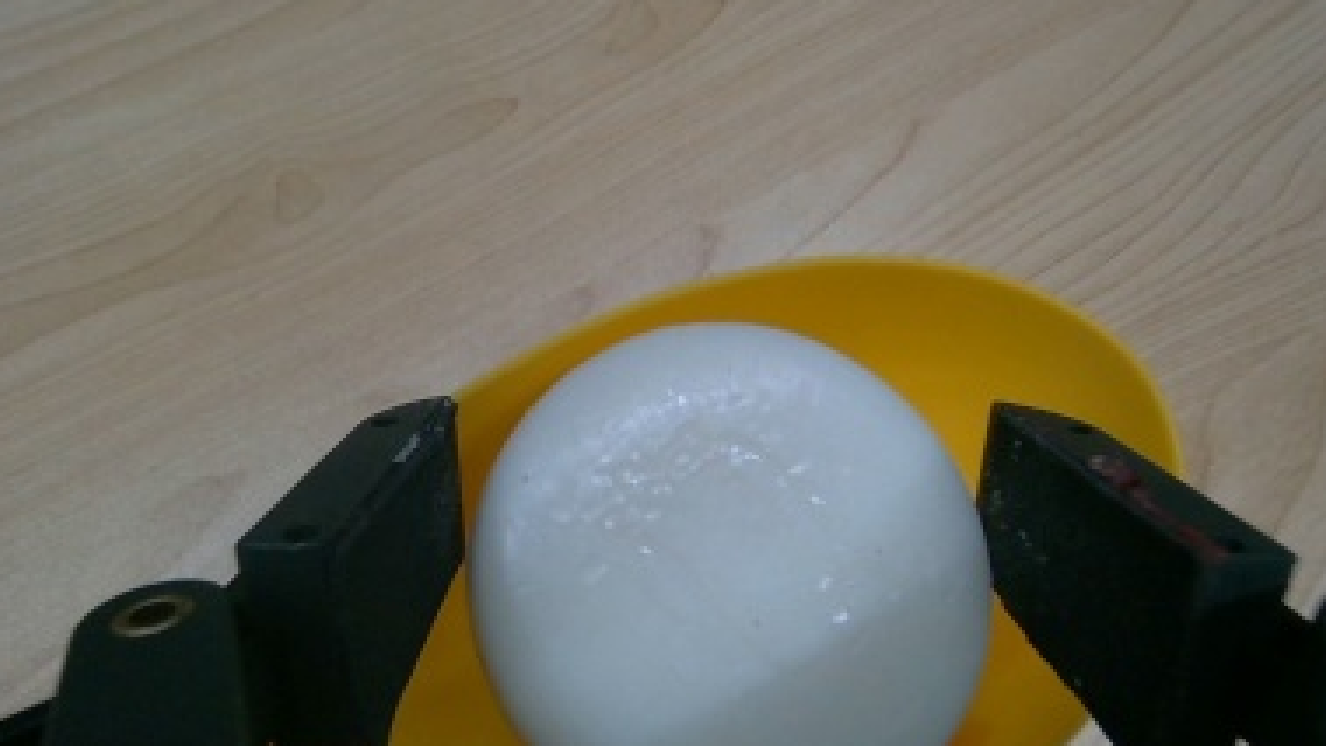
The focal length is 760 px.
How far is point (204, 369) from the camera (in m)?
0.16
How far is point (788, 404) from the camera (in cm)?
7.9
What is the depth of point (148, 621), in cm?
6.5
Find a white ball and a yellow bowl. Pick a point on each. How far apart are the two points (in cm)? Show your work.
White ball: at (725, 572), depth ~ 7.2 cm
Yellow bowl: at (1058, 355), depth ~ 9.6 cm
Gap in the image plane ~ 5.0 cm
Depth gap = 9.6 - 7.2 = 2.4 cm
Total distance = sqrt(gap in the image plane**2 + depth gap**2) = sqrt(5.0**2 + 2.4**2) = 5.5 cm
